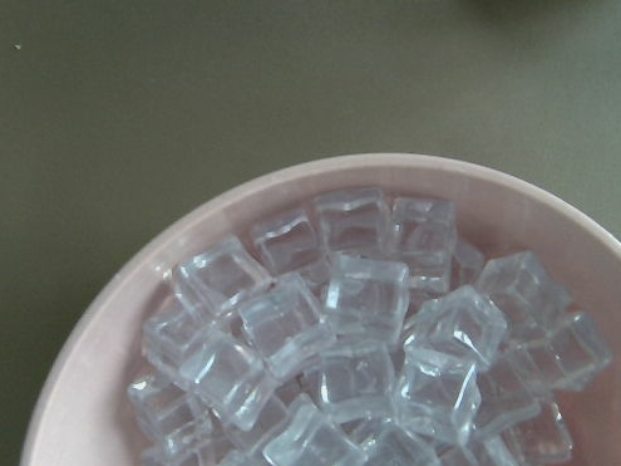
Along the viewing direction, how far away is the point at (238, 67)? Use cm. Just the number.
25.1
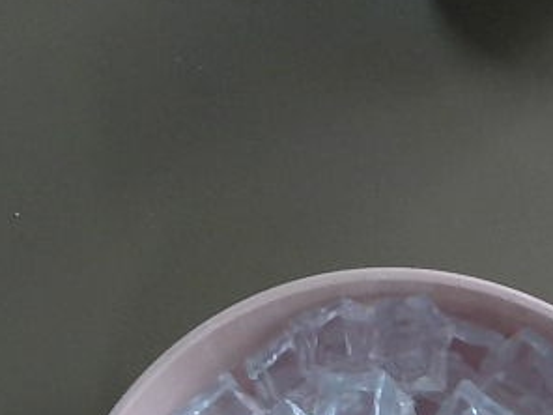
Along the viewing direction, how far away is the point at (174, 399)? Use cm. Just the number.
28.1
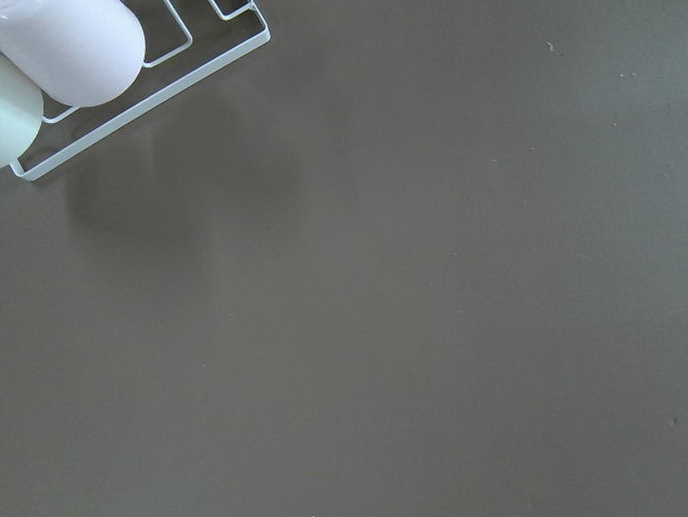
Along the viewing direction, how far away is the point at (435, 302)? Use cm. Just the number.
38.7
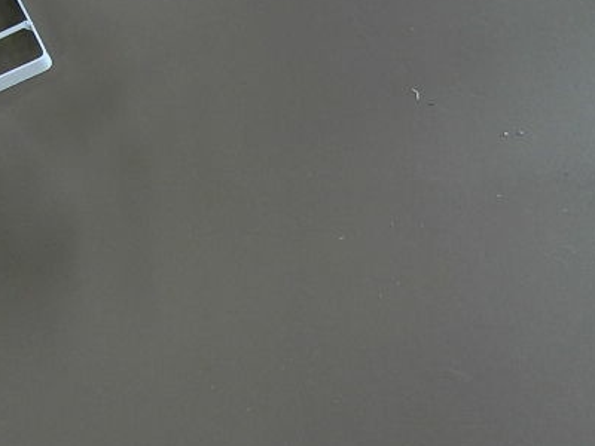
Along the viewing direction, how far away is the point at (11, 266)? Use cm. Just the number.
38.7
